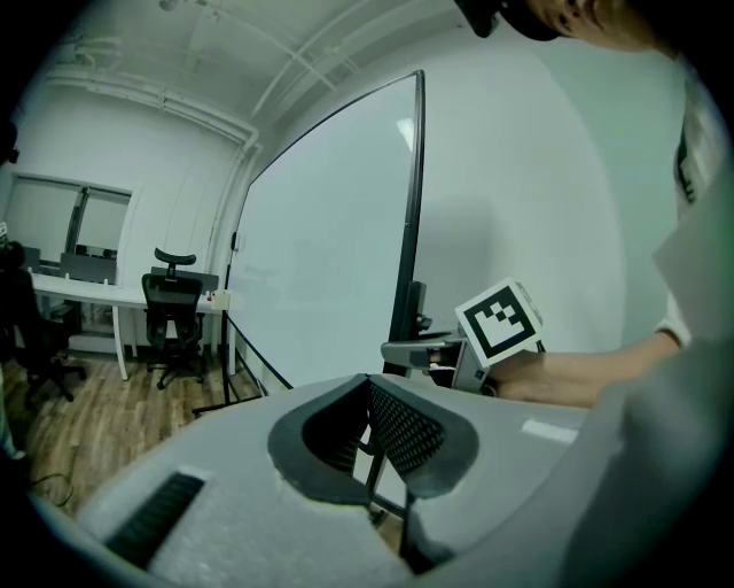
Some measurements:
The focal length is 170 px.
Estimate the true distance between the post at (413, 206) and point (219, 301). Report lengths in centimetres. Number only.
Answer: 114.8
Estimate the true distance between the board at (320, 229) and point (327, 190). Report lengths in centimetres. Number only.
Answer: 10.6
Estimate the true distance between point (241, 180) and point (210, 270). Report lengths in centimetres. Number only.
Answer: 127.9
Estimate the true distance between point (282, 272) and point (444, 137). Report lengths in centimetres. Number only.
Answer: 85.9
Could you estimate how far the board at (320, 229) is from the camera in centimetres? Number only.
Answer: 38.6
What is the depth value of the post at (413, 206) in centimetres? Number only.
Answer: 24.7
